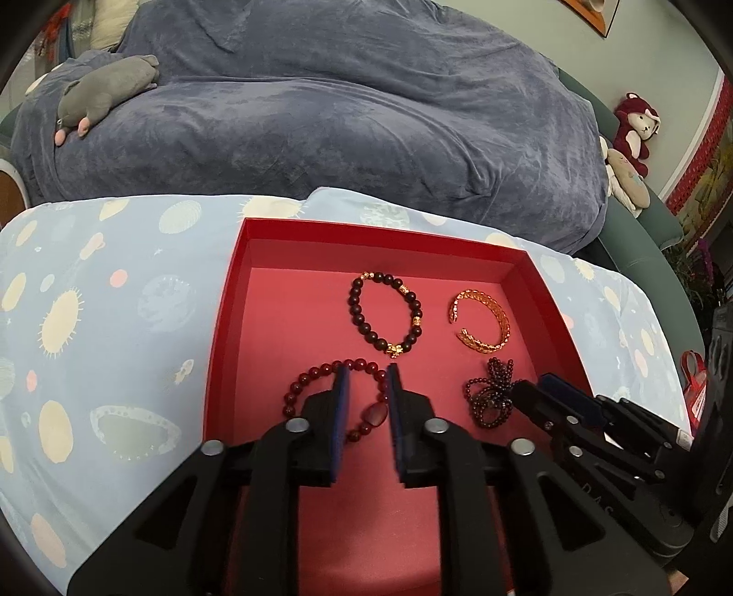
How distant is point 372,94 from point 131,266? Give it in m. Format: JSON

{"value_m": 0.799}

How far from the camera would you say point 131,266 is? Give it in m. Format: JSON

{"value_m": 0.178}

If you measured from the camera, would point 454,84 or point 276,171 be closer? Format: JSON

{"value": "point 276,171"}

how far apart point 580,153 and point 136,193
Give it in m. Format: JSON

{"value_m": 1.554}

Tell me the distance from the camera to point 249,122. Give it in m. Format: JSON

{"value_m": 0.518}

how far is point 249,122 from point 276,171 in real life
Give it in m. Format: JSON

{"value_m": 0.144}

I want to know how far point 136,193 is from the camera. Give it in m. Format: JSON

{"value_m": 0.529}

Checking: how far is point 580,153 from my camera right now? Give it in m. Format: JSON

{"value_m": 0.796}

